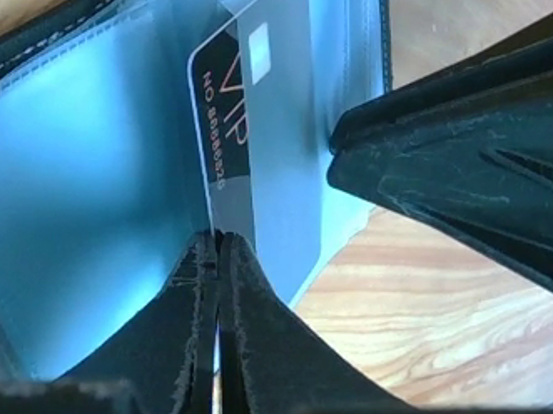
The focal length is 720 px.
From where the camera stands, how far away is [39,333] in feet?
0.425

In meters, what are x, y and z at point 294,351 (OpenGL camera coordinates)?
(0.002, -0.017, -0.087)

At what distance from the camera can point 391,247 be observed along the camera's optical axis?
0.272 m

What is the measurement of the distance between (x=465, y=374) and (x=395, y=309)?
118mm

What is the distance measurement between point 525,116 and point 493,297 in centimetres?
25.1

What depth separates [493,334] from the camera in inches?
16.13

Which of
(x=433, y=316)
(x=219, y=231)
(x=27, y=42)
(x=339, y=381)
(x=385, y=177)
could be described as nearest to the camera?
(x=339, y=381)

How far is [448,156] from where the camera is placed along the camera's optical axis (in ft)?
0.552

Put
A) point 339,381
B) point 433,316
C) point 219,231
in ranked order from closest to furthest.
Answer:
point 339,381
point 219,231
point 433,316

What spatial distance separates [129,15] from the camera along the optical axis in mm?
135

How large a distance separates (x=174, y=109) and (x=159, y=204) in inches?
0.80

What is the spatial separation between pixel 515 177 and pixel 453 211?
17mm

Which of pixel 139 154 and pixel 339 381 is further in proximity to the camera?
pixel 139 154

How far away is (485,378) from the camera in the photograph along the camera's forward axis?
16.52 inches

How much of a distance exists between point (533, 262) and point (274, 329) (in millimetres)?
104

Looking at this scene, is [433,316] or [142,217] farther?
[433,316]

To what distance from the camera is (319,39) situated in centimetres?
17.2

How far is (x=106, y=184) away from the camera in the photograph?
0.139 metres

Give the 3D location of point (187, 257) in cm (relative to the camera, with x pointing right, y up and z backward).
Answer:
(-1.5, -0.9, -12.4)

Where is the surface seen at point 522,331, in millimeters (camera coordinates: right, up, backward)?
(149, -75, -459)

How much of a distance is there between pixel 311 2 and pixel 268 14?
0.89 inches

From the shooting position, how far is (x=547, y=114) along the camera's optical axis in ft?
0.517

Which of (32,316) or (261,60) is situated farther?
(261,60)
